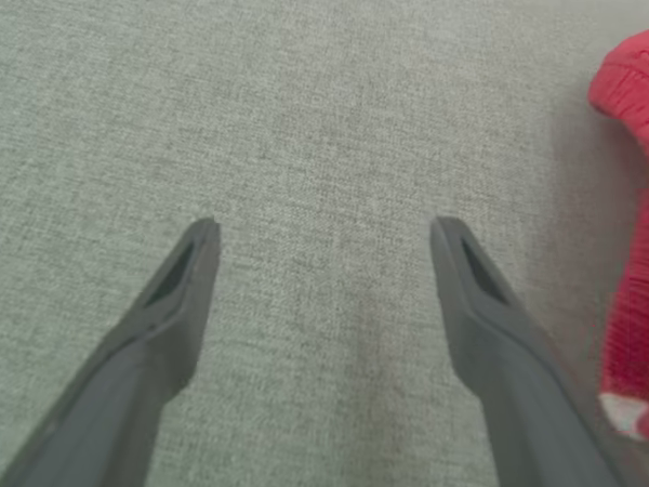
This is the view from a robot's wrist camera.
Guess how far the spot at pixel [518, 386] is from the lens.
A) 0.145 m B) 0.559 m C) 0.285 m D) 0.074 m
D
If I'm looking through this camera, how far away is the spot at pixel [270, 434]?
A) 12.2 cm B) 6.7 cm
A
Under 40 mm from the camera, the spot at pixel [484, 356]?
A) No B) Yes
A
